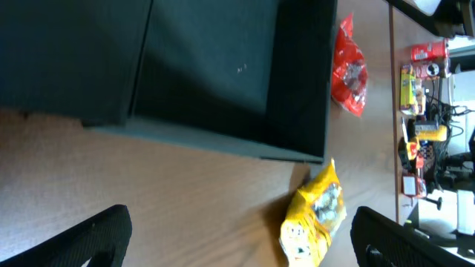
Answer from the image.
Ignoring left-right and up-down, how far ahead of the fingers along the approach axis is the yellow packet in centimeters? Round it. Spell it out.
seventeen centimetres

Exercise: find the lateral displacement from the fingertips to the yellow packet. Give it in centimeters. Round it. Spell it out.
right ten centimetres

